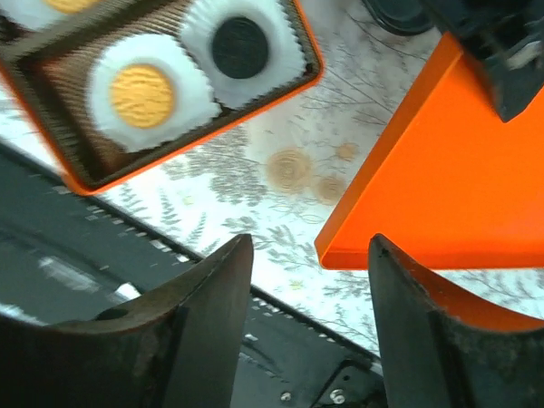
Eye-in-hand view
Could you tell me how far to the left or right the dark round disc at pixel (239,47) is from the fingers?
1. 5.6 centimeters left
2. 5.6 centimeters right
1
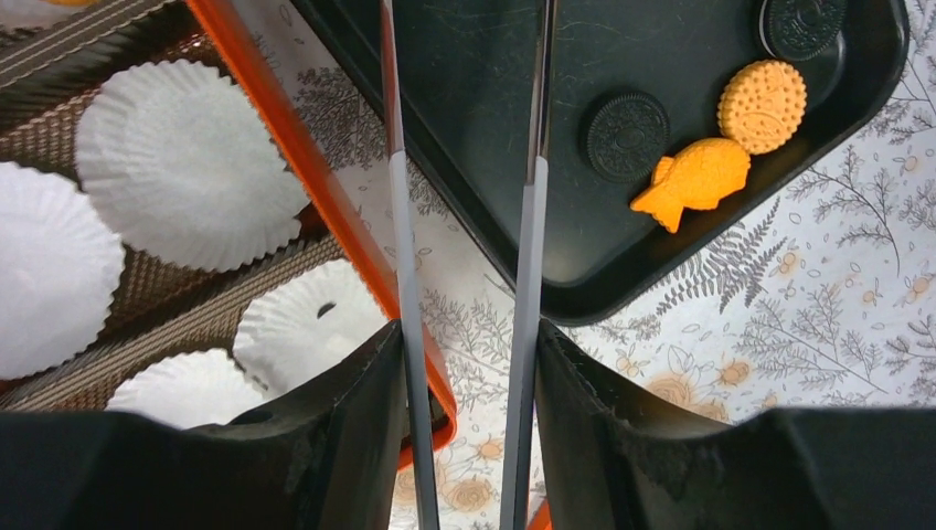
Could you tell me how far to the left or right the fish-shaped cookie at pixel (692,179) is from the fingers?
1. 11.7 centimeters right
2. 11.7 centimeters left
1
